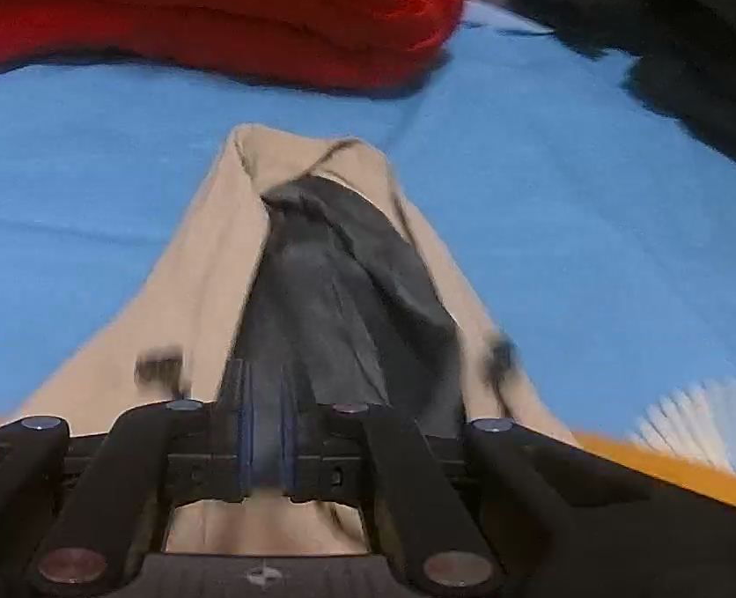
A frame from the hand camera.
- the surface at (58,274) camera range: 34.8 centimeters
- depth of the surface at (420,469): 8.6 centimeters
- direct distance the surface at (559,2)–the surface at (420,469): 72.0 centimeters
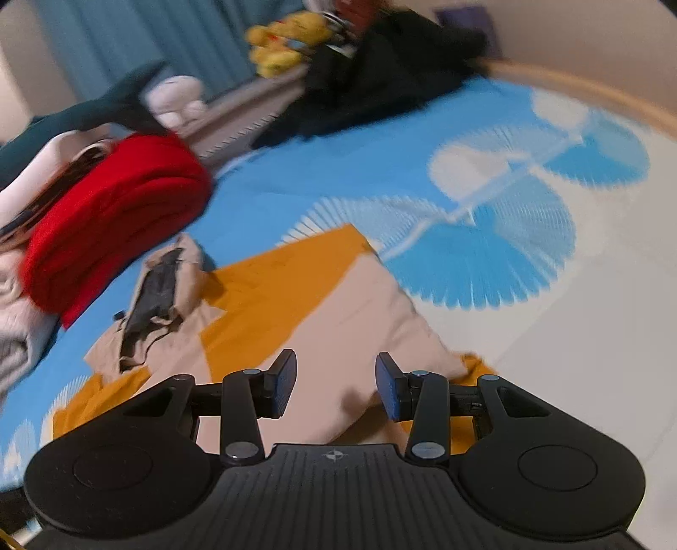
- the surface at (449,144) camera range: 49.0 centimeters
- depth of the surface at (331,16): 97.9 centimeters
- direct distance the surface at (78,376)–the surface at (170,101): 97.3 centimeters
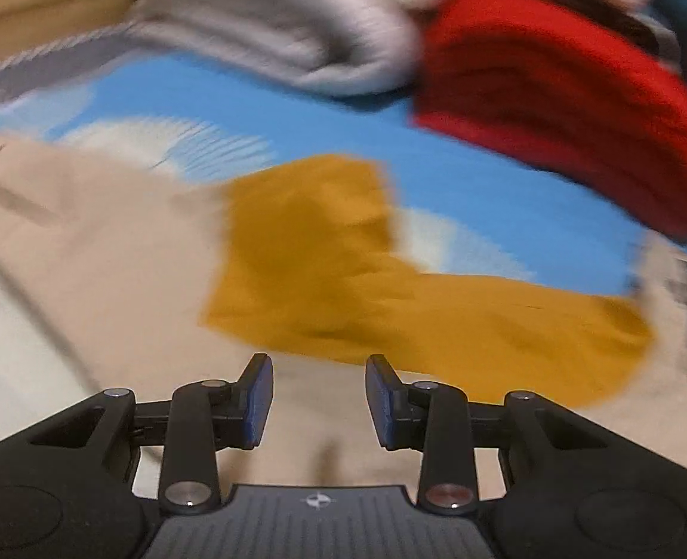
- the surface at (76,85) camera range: 46.0 centimeters
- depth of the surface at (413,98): 65.8 centimeters
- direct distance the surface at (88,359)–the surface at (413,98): 61.1 centimeters
